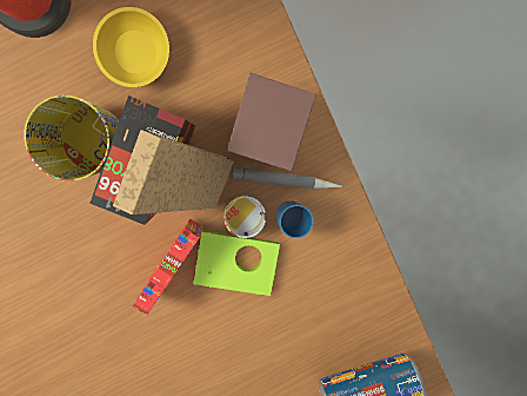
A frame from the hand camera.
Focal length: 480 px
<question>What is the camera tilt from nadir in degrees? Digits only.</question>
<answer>7</answer>
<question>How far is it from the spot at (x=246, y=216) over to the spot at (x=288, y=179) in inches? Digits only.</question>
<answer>2.7</answer>
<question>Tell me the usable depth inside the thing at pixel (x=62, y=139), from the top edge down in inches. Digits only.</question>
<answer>3.8</answer>
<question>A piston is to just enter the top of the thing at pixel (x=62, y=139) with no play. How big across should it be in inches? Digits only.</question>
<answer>3.1</answer>
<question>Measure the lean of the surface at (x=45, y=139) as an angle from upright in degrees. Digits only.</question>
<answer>2</answer>
